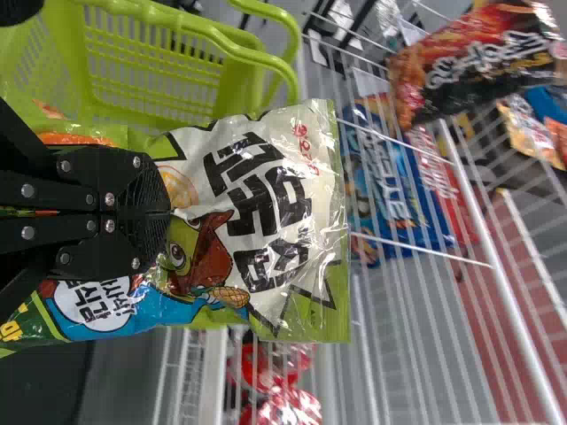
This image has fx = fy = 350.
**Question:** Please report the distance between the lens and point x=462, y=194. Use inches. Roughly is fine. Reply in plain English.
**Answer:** 19 inches from the camera.

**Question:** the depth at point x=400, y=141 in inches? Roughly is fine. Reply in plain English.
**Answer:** Point x=400, y=141 sits about 20 inches away.

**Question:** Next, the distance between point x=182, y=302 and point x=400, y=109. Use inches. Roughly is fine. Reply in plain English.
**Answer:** They're about 16 inches apart.

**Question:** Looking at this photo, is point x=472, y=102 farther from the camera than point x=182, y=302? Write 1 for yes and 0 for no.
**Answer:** 1

